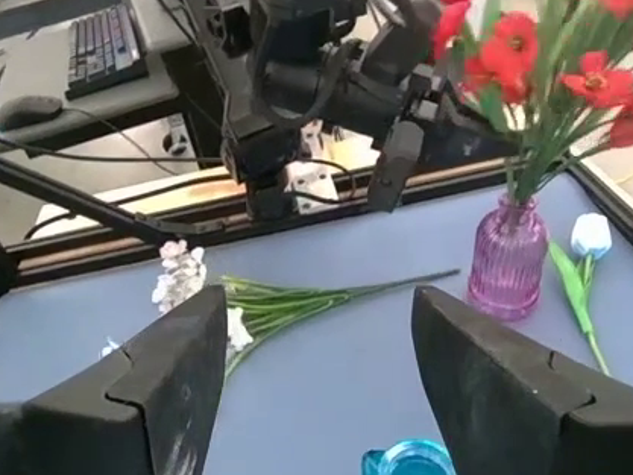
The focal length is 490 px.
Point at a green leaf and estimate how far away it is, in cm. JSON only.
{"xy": [571, 278], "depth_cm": 47.0}
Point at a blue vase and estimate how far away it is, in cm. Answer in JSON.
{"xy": [407, 471], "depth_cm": 27.6}
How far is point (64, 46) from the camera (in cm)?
109.5
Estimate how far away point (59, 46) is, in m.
1.101
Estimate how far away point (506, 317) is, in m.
0.470
